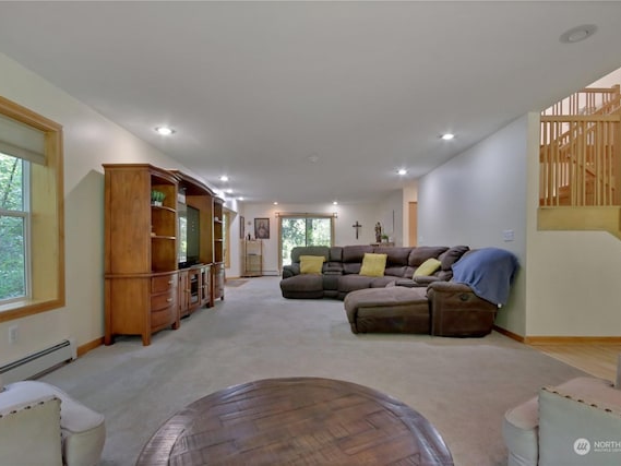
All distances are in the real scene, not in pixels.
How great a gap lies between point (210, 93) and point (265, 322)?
2.80 metres

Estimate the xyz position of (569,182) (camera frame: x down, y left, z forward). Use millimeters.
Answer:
(-558, -2867, 3399)

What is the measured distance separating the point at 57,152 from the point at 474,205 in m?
4.85

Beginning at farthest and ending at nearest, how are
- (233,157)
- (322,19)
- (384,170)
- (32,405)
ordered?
(384,170) → (233,157) → (322,19) → (32,405)

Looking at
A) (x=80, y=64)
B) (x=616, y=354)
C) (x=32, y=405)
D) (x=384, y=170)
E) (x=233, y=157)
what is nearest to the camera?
(x=32, y=405)

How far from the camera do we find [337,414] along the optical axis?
3.64 ft

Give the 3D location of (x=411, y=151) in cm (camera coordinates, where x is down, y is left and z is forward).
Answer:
(-123, -152, 455)

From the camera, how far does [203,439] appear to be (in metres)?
0.96

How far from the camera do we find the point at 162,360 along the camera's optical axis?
8.86 feet

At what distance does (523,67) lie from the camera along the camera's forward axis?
93.1 inches

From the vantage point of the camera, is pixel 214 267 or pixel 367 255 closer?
pixel 214 267

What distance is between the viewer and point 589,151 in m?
3.62

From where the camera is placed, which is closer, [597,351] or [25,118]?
[25,118]

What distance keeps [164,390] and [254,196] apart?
23.3 ft

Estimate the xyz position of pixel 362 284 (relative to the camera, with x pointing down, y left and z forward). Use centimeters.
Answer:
(94, -96, 555)

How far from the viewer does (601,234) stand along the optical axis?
3.22m

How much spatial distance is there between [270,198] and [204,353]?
660 cm

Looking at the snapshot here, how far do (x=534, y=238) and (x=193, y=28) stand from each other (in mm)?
3664

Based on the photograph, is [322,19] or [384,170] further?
[384,170]

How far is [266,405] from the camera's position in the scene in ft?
3.85

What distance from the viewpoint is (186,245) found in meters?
4.68

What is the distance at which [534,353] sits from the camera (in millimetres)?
2959

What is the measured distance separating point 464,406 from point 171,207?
3.61 meters
